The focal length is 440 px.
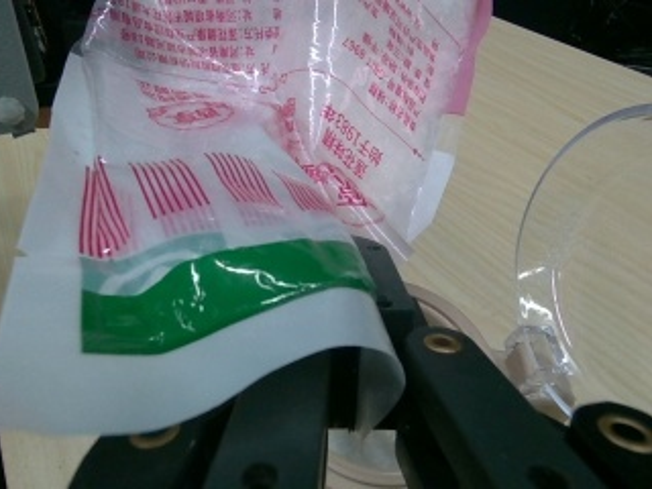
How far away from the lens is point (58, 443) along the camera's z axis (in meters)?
0.225

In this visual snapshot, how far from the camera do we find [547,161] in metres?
0.365

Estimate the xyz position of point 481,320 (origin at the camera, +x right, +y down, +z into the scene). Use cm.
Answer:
(9.3, 4.6, 27.0)

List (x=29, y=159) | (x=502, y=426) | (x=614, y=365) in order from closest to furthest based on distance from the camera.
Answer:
1. (x=502, y=426)
2. (x=614, y=365)
3. (x=29, y=159)

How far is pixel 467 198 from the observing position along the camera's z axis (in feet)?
1.113

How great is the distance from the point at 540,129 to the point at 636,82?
5.29 inches

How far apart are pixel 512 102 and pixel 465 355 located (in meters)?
0.411

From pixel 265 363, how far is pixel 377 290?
30 mm

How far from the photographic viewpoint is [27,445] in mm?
224

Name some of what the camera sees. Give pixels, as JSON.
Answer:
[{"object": "white hem", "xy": [176, 377]}]

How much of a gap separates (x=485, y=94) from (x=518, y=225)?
17.3 cm

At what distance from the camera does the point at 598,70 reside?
1.503ft

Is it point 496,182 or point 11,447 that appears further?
point 496,182

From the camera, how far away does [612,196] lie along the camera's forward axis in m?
0.336

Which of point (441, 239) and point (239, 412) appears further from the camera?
point (441, 239)

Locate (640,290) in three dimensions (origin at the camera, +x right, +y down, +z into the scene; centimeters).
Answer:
(19.3, 2.8, 28.1)

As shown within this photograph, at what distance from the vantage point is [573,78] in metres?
0.448

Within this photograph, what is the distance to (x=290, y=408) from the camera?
0.060 meters
